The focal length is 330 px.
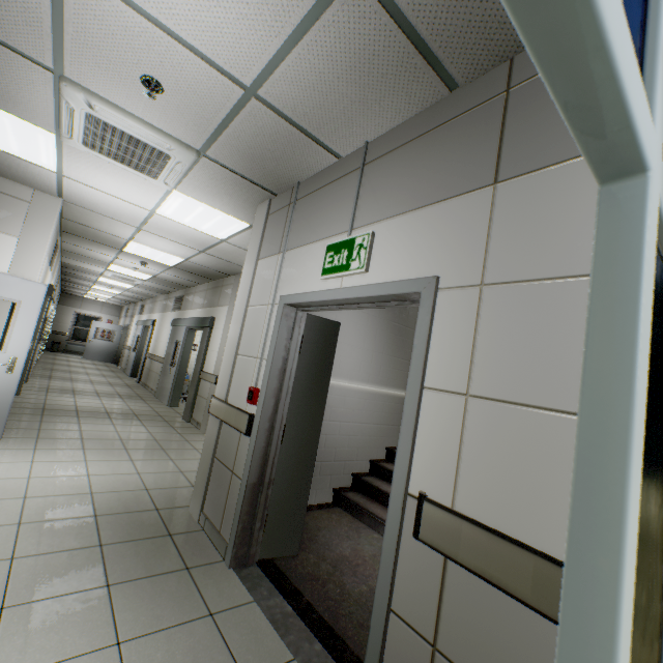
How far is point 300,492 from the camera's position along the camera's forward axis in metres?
2.90

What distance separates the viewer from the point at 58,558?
7.53 ft

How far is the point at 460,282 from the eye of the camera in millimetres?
1592

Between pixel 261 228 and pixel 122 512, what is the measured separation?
9.95 feet

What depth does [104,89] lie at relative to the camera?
238 centimetres

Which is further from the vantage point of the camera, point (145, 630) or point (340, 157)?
point (340, 157)

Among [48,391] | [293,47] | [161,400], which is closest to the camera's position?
[293,47]

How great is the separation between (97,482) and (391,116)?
14.5ft

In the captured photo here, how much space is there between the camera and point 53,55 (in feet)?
7.13

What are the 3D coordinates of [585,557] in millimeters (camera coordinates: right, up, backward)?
(362, -322, -471)

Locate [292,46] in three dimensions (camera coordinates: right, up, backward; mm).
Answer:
(-213, 1562, -1814)

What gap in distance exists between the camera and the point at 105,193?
13.7ft

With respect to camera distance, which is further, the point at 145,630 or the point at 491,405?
the point at 145,630

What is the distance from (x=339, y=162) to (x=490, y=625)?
2882 mm

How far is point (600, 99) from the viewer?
1.35 ft

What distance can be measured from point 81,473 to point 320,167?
411 centimetres

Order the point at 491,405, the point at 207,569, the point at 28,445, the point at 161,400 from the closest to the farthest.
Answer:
the point at 491,405 → the point at 207,569 → the point at 28,445 → the point at 161,400

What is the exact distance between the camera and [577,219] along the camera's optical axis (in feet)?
4.16

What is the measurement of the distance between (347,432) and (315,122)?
11.4 feet

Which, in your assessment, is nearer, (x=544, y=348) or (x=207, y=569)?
(x=544, y=348)

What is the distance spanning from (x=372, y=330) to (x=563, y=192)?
338 cm

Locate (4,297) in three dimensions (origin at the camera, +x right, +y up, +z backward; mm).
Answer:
(-3971, 409, -4027)

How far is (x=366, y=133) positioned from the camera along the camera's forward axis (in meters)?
2.33
